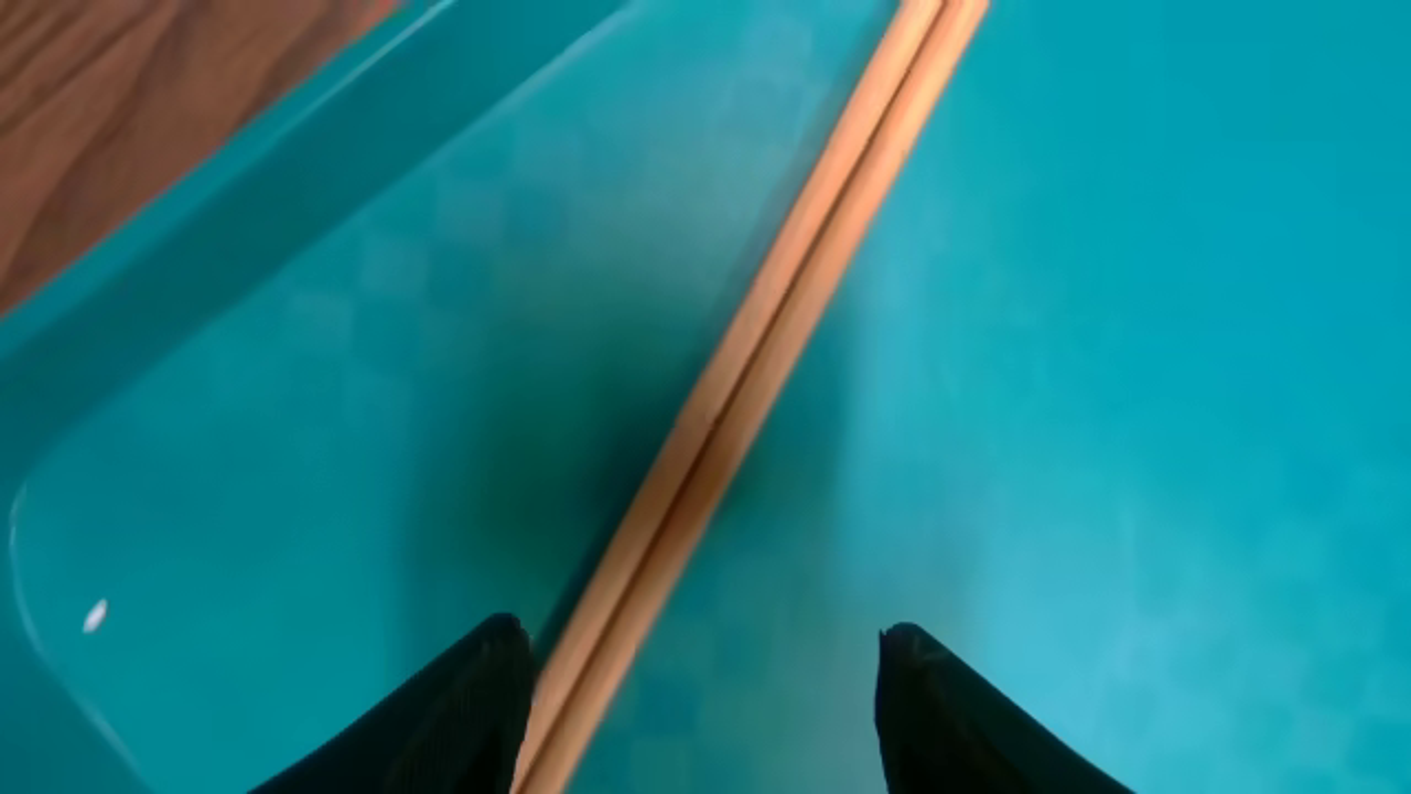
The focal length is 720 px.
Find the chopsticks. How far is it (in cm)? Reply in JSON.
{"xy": [759, 362], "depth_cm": 13.4}
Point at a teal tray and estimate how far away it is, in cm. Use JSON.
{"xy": [1103, 442], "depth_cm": 13.5}
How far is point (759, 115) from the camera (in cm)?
13.0
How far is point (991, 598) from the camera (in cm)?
13.9
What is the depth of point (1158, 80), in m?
0.128
